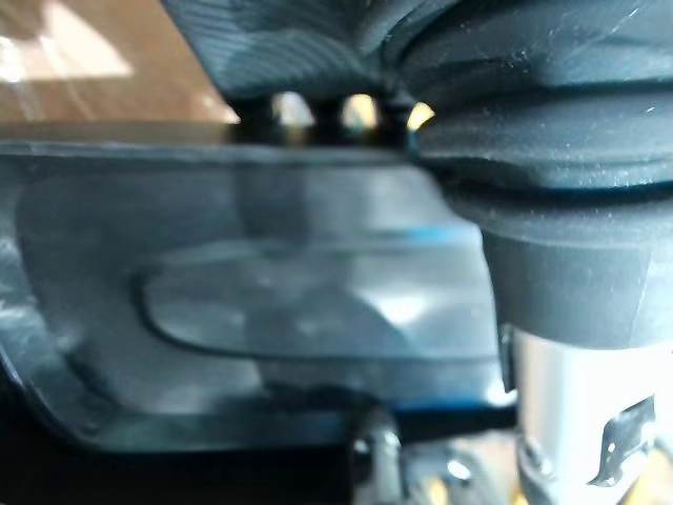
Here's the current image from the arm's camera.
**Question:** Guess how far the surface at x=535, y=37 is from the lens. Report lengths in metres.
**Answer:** 0.049 m, roughly.

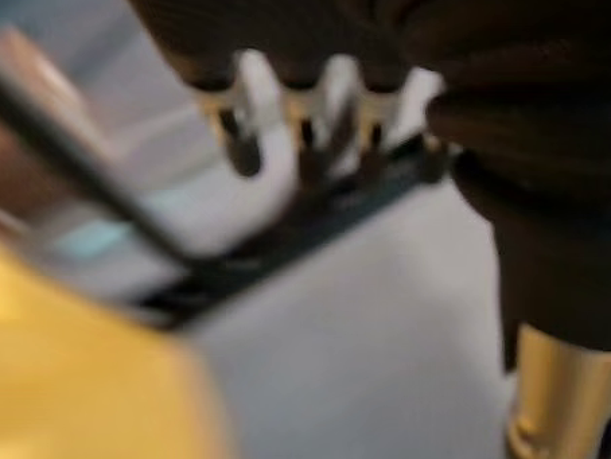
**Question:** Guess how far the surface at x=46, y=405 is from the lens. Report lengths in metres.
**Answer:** 0.146 m, roughly.

